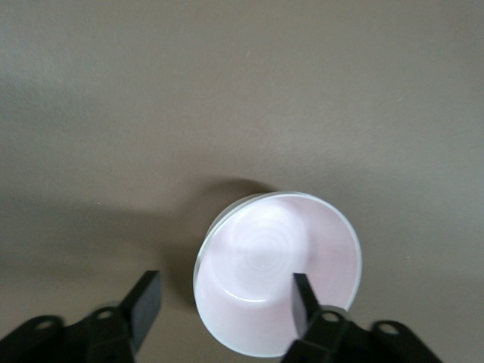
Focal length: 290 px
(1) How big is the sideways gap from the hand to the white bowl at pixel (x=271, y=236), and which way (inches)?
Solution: Estimate: 1.2 inches right.
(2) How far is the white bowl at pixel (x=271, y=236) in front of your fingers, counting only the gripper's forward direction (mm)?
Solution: About 57 millimetres.
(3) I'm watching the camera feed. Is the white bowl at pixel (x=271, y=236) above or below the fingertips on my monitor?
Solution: The white bowl at pixel (x=271, y=236) appears above the fingertips in the image.
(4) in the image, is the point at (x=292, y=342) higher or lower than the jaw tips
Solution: In the image, the point at (x=292, y=342) appears lower than the jaw tips.
